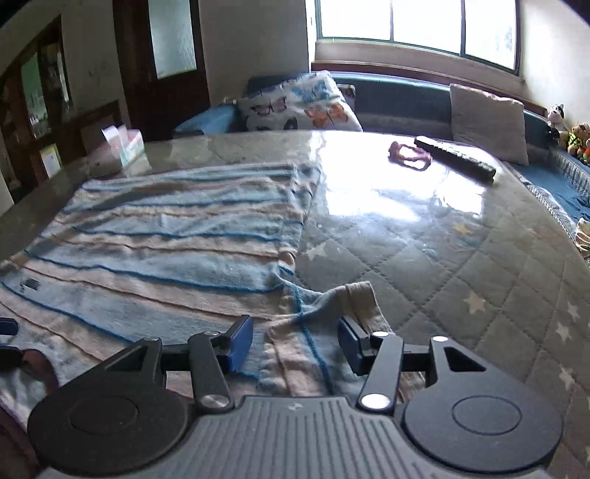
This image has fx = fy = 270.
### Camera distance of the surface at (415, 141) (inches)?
~17.4 in

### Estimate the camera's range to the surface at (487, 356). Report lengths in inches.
~5.8 in

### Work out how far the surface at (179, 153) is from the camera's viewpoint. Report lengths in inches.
~19.1 in

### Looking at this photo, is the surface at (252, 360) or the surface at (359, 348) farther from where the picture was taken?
the surface at (252, 360)

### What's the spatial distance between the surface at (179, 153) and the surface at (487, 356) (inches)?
~22.2 in

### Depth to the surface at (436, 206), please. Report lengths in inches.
~11.5 in

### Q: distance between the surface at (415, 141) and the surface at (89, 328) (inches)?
~21.5 in

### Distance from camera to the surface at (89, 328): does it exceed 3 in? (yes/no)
yes

